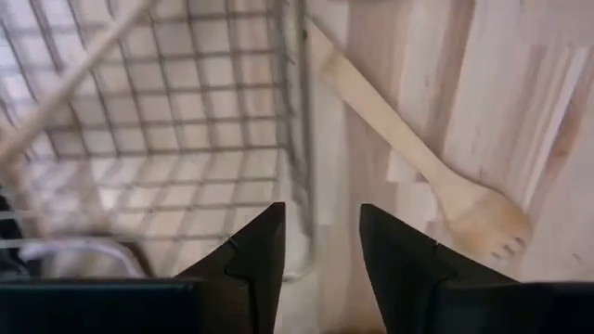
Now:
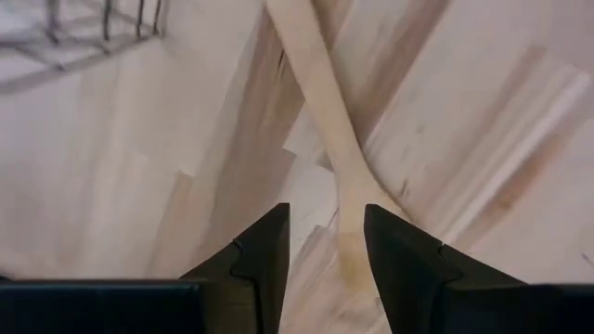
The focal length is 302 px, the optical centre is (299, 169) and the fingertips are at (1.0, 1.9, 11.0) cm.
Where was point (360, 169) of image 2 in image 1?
[446, 173]
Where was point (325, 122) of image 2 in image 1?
[410, 154]
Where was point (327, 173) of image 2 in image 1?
[423, 184]
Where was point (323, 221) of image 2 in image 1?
[431, 217]
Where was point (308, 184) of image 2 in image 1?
[412, 197]
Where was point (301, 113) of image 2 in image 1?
[391, 155]
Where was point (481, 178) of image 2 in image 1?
[537, 142]
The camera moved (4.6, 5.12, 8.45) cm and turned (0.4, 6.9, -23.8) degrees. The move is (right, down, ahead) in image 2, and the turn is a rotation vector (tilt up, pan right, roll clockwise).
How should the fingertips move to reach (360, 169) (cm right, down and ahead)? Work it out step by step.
Same point in image 1: (446, 173)
Lens distortion: small
Corrected for the turn = (446, 173) rotated by (-0.4, -6.9, 23.8) degrees = (391, 224)
Shift in y = 224 − 169 = 55 px
Pixels from centre = 224 − 169 = 55 px
Depth = (focal length × move down − pixels from centre × move ahead) ÷ shift = (302 × 5.12 − 55 × 8.45) ÷ 55 = (1546.24 − 464.75) ÷ 55 = 1081.49 ÷ 55 = 19.7 cm
Right of the camera = (x − centre x) × depth ÷ focal length = (360 − 299) × 19.7 ÷ 302 = 4.0 cm
Down from the camera = (y − centre y) × depth ÷ focal length = (169 − 169) × 19.7 ÷ 302 = 0.0 cm
From the fingertips = (right, down, depth) − fingertips = (4.0, 0.0, 19.7) − (1.0, 1.9, 11.0) = (3.0, -1.9, 8.7) cm
Between the fingers? no
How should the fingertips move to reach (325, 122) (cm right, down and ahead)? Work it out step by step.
Same point in image 1: (410, 154)
Lens distortion: small
Corrected for the turn = (410, 154) rotated by (-0.4, -6.9, 23.8) degrees = (368, 194)
Shift in y = 194 − 122 = 72 px
Pixels from centre = 194 − 169 = 25 px
Depth = (focal length × move down − pixels from centre × move ahead) ÷ shift = (302 × 5.12 − 25 × 8.45) ÷ 72 = (1546.24 − 211.25) ÷ 72 = 1334.99 ÷ 72 = 18.5 cm
Right of the camera = (x − centre x) × depth ÷ focal length = (325 − 299) × 18.5 ÷ 302 = 1.6 cm
Down from the camera = (y − centre y) × depth ÷ focal length = (122 − 169) × 18.5 ÷ 302 = -2.9 cm
From the fingertips = (right, down, depth) − fingertips = (1.6, -2.9, 18.5) − (1.0, 1.9, 11.0) = (0.6, -4.8, 7.5) cm
Between the fingers? no
